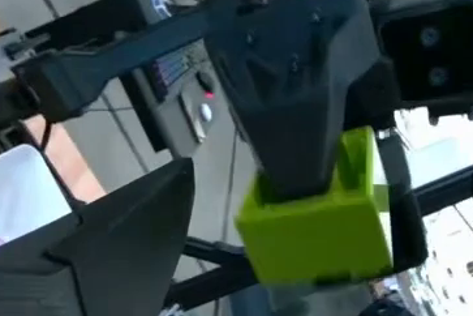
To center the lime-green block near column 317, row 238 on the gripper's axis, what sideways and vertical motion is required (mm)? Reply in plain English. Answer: To aim the arm at the lime-green block near column 317, row 238, jog it 6 mm to the left and 8 mm down.
